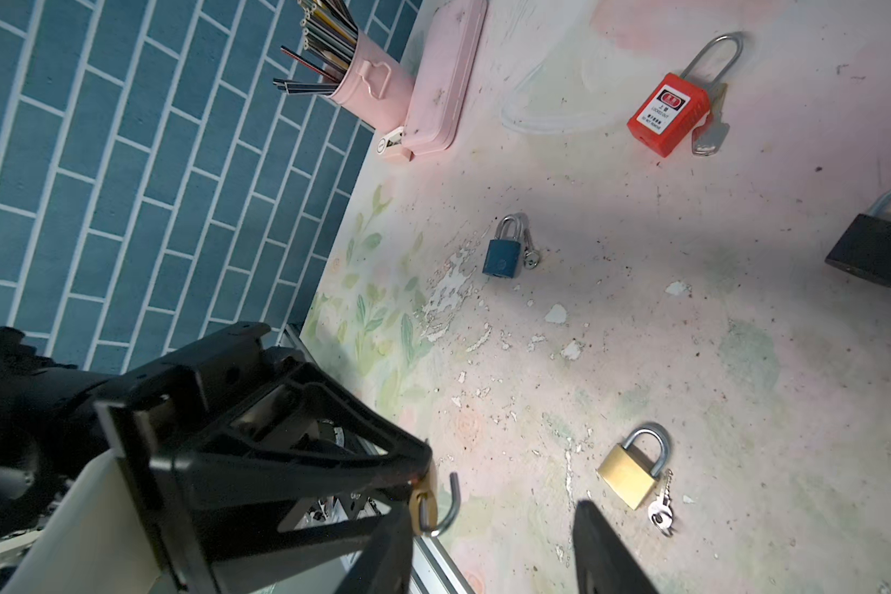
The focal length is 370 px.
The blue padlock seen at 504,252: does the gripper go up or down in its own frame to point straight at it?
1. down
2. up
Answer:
1. down
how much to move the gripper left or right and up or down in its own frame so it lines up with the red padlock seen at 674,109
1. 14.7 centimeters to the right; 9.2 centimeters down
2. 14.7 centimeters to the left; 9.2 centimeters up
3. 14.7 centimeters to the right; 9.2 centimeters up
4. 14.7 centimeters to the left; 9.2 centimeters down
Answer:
3. 14.7 centimeters to the right; 9.2 centimeters up
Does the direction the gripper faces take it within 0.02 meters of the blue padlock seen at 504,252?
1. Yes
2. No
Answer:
2. No
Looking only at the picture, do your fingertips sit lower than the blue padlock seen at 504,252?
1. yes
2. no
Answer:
1. yes
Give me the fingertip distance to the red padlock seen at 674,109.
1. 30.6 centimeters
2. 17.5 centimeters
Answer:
1. 30.6 centimeters
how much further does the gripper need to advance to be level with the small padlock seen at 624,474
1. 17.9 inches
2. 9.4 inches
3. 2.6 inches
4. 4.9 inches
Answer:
4. 4.9 inches
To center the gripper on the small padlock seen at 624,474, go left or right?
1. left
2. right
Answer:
2. right
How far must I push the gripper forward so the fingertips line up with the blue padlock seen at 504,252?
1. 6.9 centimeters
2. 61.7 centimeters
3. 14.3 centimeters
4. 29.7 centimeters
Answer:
4. 29.7 centimeters
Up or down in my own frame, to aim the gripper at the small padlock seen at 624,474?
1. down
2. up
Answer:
1. down
